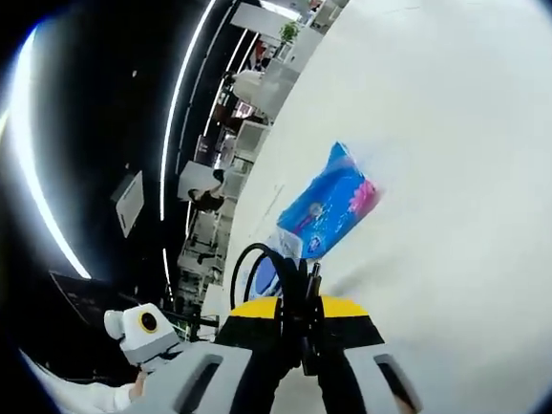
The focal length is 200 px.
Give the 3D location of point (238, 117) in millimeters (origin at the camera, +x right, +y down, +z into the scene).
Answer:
(-618, -1414, 2935)

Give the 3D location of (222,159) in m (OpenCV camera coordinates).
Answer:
(-1.038, -0.921, 3.752)

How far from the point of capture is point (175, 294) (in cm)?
492.9

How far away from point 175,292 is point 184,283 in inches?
16.36

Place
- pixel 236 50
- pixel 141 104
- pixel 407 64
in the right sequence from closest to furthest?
1. pixel 407 64
2. pixel 141 104
3. pixel 236 50

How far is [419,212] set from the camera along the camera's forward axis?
0.125m

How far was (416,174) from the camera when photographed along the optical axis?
136 millimetres

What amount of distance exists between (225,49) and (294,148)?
20.307 feet

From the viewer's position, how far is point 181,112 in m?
4.397

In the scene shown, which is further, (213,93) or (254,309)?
(213,93)

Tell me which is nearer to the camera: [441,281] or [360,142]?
[441,281]

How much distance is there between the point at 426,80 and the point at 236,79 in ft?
9.196

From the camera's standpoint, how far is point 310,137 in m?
0.402

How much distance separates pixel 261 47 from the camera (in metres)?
4.457

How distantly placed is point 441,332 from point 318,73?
2.171 feet

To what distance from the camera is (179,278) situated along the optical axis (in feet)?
16.954

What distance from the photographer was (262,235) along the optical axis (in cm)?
52.9

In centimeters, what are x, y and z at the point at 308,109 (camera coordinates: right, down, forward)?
(8.3, -25.7, 48.2)

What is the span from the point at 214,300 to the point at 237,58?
6013 mm

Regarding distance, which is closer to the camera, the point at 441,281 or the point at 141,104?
the point at 441,281

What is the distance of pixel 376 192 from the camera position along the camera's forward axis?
0.179m

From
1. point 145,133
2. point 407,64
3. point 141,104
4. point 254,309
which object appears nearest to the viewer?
point 254,309

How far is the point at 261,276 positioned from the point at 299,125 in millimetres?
392
